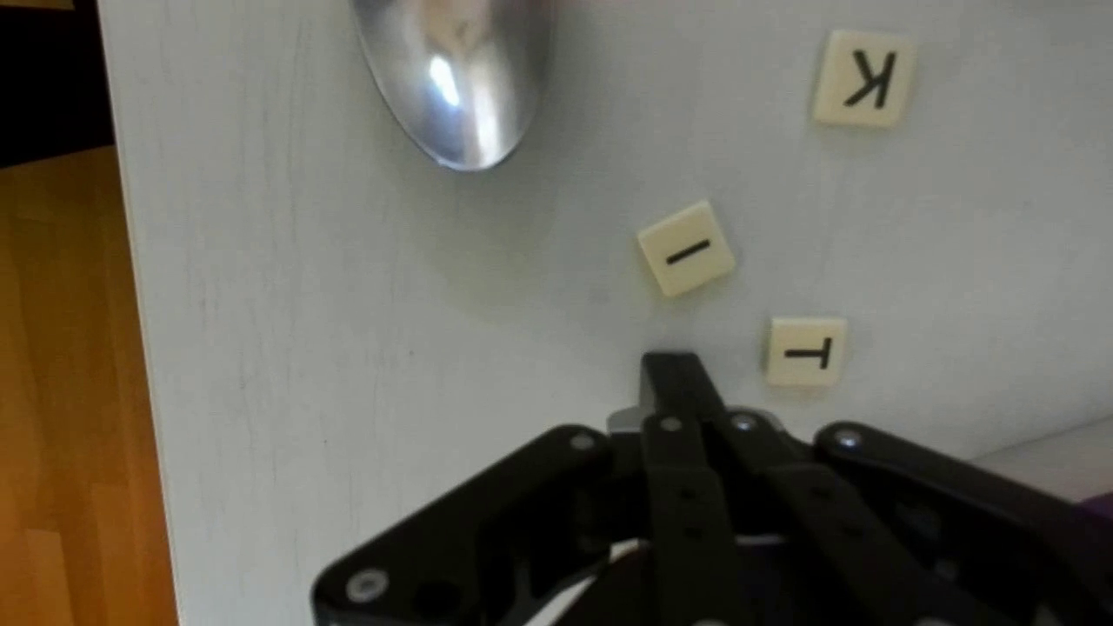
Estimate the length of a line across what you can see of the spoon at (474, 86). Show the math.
True size ≈ 3.3 cm
Edge pixels: (376, 86), (545, 86)
Apparent size = 545 - 376 = 169 px
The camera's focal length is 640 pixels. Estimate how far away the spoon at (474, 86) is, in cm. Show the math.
Distance from the camera = focal length * true size / apparent size = 640 * 3.3 / 169 = 12.5 cm
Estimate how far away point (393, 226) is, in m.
0.15
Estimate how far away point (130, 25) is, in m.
0.14
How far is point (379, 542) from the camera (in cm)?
9.4
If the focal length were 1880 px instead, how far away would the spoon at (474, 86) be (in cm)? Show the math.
Distance from the camera = focal length * true size / apparent size = 1880 * 3.3 / 169 = 36.7 cm
